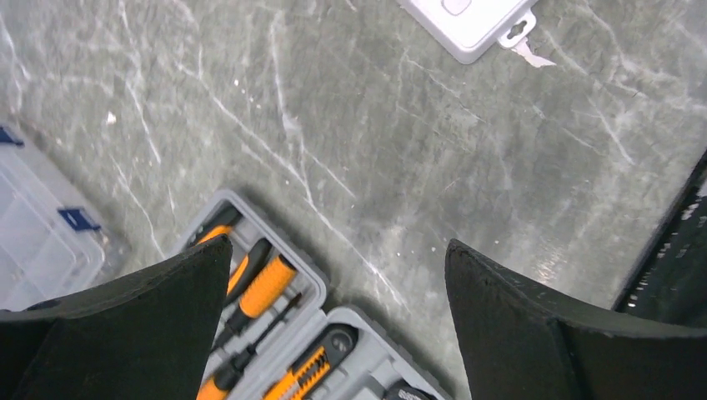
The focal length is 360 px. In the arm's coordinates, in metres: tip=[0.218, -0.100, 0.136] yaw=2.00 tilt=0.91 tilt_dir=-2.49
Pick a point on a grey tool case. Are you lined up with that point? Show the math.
Grey tool case: pixel (378, 364)
Spot straight below the gripper: (391, 223)
Gap right in the picture ~ -0.007 m
Gap up in the picture ~ -0.108 m
Picture right, in the arm's axes = (cos(yaw), sin(yaw)) = (cos(2.00), sin(2.00)) = (-0.416, 0.909)
Picture up, in the arm's axes = (-sin(yaw), cos(yaw)) = (-0.909, -0.416)
Move = gap right * picture right + gap up * picture up = -0.007 * (-0.416, 0.909) + (-0.108) * (-0.909, -0.416) = (0.101, 0.039) m
Target = tip + move = (0.218, -0.100) + (0.101, 0.039) = (0.319, -0.061) m
Distance to move = sqrt(0.101**2 + 0.039**2) = 0.108 m
Lined up (within 0.02 m)? 0.108 >= 0.02, so no
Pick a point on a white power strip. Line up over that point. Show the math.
White power strip: pixel (467, 24)
Spot straight below the gripper: (391, 223)
Gap right in the picture ~ 0.053 m
Gap up in the picture ~ 0.128 m
Picture right, in the arm's axes = (cos(yaw), sin(yaw)) = (cos(2.00), sin(2.00)) = (-0.416, 0.909)
Picture up, in the arm's axes = (-sin(yaw), cos(yaw)) = (-0.909, -0.416)
Move = gap right * picture right + gap up * picture up = 0.053 * (-0.416, 0.909) + 0.128 * (-0.909, -0.416) = (-0.138, -0.005) m
Target = tip + move = (0.218, -0.100) + (-0.138, -0.005) = (0.080, -0.105) m
Distance to move = sqrt((-0.138)**2 + (-0.005)**2) = 0.138 m
Lined up already (within 0.02 m)? 0.138 >= 0.02, so no
